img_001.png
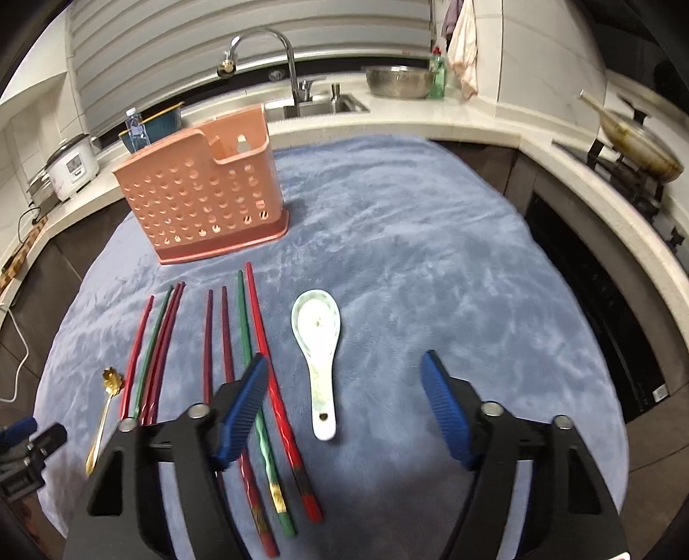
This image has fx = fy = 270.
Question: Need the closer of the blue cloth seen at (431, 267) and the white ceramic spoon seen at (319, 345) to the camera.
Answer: The white ceramic spoon.

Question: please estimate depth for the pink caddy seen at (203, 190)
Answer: About 23.0cm.

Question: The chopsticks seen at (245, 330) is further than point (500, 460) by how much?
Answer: About 16.1cm.

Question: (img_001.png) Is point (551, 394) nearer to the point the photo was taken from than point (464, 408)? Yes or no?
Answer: No.

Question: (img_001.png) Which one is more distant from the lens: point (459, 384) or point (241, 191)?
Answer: Point (241, 191).

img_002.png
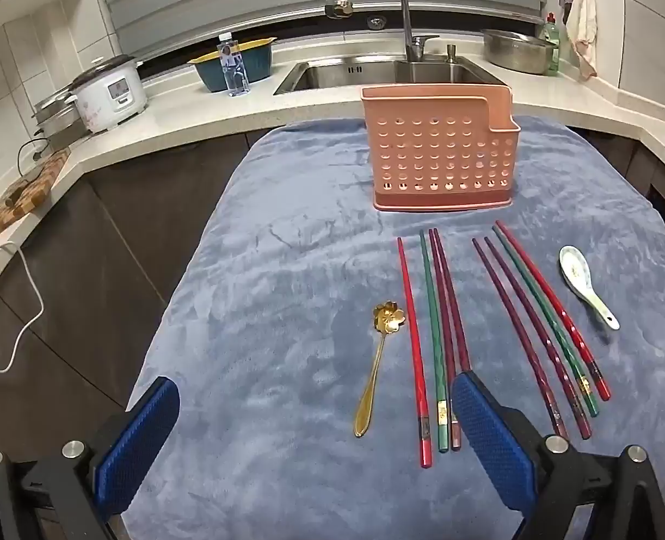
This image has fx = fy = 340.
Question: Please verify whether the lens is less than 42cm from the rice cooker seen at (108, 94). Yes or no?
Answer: No.

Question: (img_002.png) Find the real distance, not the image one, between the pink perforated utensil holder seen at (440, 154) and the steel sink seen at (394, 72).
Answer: About 81.6cm.

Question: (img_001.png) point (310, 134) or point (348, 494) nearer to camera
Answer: Point (348, 494).

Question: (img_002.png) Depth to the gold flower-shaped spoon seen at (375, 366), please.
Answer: About 26.6cm.

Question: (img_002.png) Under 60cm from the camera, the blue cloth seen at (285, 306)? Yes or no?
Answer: Yes.

